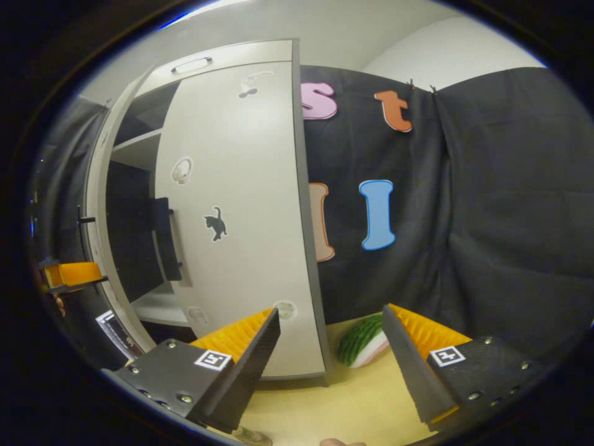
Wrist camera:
Does the surface at x=241, y=218 lie farther from the camera than the surface at x=375, y=129? Return a boolean.
Answer: false
Does the surface at x=299, y=158 lie farther from the camera than the surface at x=439, y=345? Return a boolean.
Answer: true
Does the surface at x=427, y=262 lie farther from the camera than the surface at x=370, y=88? Return a boolean.
Answer: true
